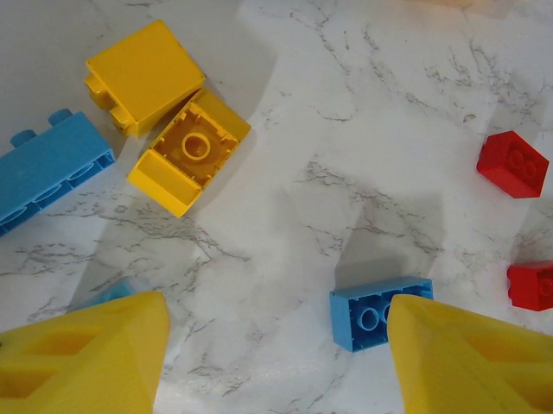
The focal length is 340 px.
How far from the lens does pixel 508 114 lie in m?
0.28

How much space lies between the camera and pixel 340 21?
22.1 cm

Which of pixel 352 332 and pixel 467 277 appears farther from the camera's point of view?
pixel 467 277

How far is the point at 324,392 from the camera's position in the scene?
20.6 cm

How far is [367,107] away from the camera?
22.6 cm

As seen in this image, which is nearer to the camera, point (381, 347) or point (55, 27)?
point (55, 27)

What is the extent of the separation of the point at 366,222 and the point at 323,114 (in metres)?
0.07

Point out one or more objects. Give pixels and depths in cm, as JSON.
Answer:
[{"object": "upturned blue lego", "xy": [367, 315], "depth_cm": 19.9}]

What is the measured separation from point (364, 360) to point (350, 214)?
0.10 meters

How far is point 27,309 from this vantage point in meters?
0.15

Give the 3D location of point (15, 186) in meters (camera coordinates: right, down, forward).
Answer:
(-0.098, -0.007, 0.126)

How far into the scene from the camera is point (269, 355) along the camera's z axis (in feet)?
0.64

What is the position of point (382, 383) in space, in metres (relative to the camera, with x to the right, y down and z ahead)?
(0.071, 0.118, 0.222)

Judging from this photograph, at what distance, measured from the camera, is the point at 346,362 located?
212mm

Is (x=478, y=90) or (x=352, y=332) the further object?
(x=478, y=90)

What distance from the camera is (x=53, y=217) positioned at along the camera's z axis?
15.7 cm

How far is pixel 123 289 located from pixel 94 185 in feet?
0.17

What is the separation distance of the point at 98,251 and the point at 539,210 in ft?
1.11
